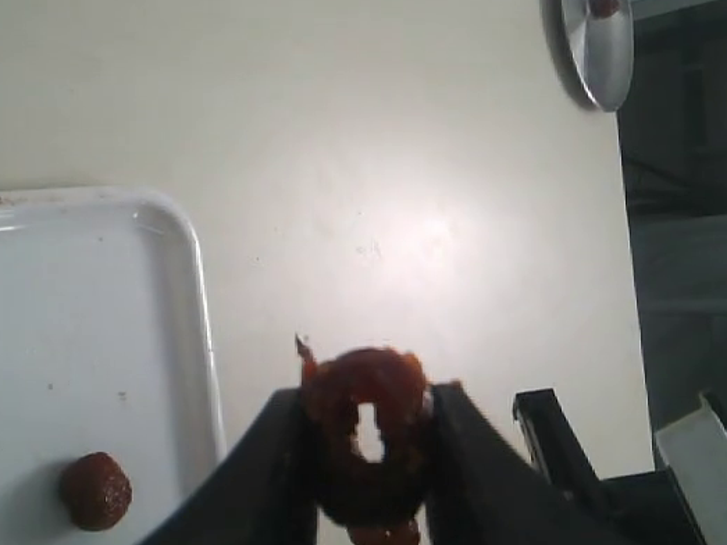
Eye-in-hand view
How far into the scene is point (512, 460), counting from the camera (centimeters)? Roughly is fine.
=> 9cm
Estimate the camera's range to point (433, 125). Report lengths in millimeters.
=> 505mm
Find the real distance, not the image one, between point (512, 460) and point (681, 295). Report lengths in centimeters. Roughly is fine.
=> 213cm
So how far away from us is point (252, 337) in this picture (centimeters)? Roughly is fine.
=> 36cm
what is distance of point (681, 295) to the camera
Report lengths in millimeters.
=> 2018mm
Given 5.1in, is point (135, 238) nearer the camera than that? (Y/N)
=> N
